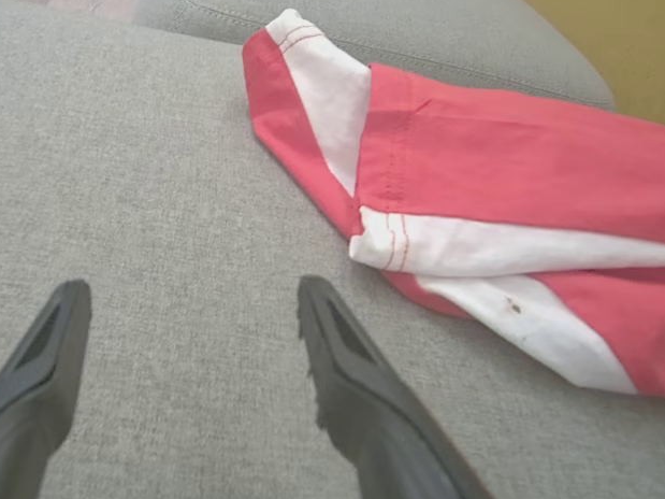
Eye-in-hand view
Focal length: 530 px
### Point (478,36) or point (99,114), which one's closer?
It looks like point (99,114) is nearer.

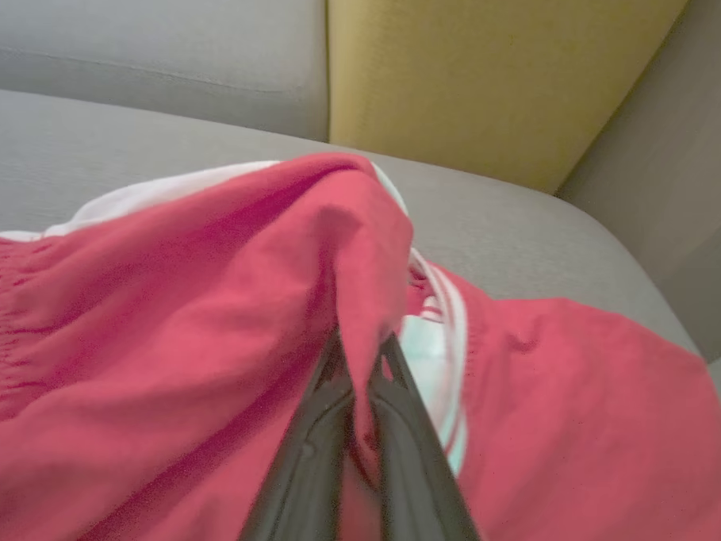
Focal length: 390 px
### Point (159,68) or point (176,159), which one's closer?
It looks like point (176,159) is nearer.

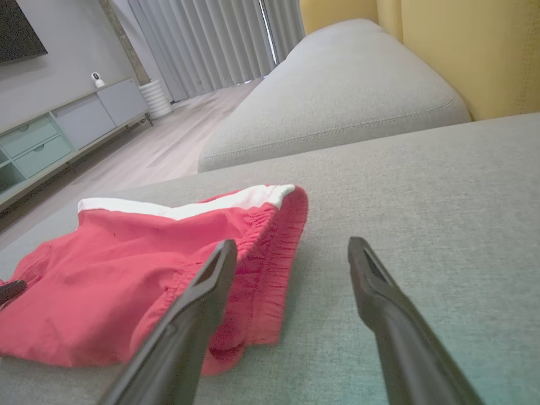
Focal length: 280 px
### Point (17,198) or point (535,21), which one's closer?
It looks like point (535,21) is nearer.

